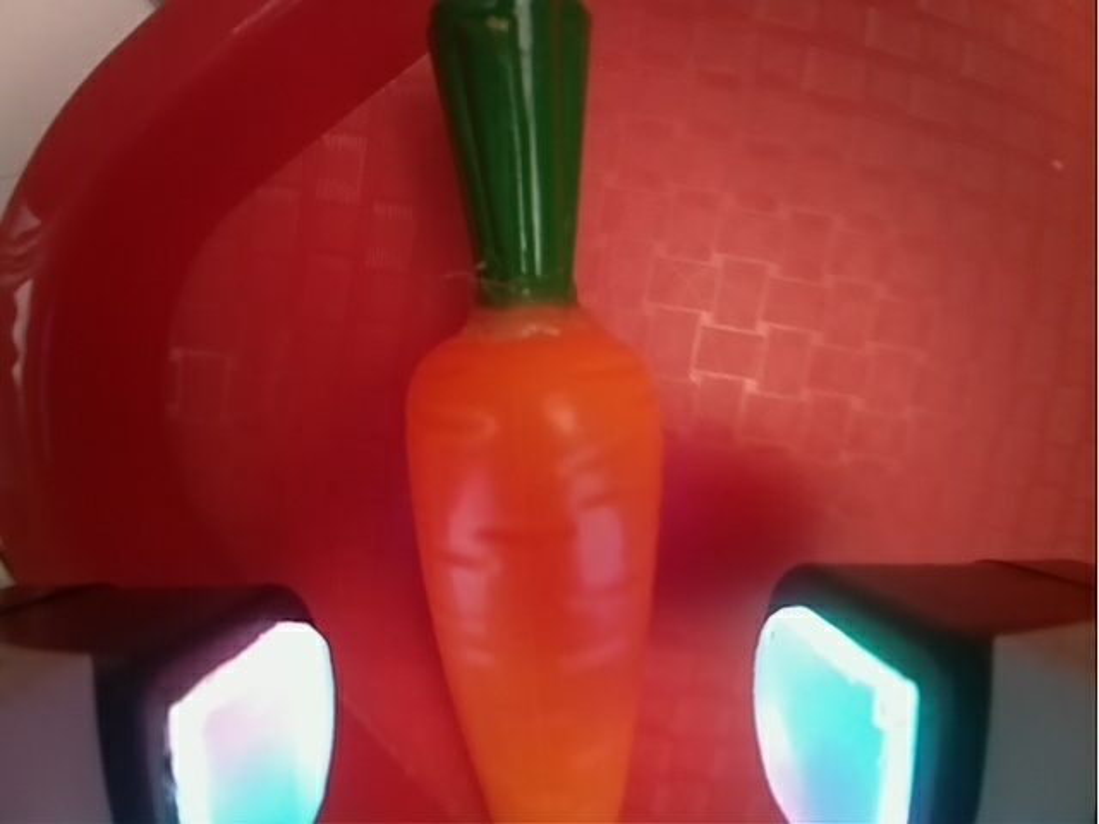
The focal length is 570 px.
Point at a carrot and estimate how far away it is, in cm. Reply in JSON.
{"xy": [533, 411], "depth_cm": 5.3}
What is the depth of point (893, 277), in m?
0.081
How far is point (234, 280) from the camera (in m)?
0.075
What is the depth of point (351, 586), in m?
0.083
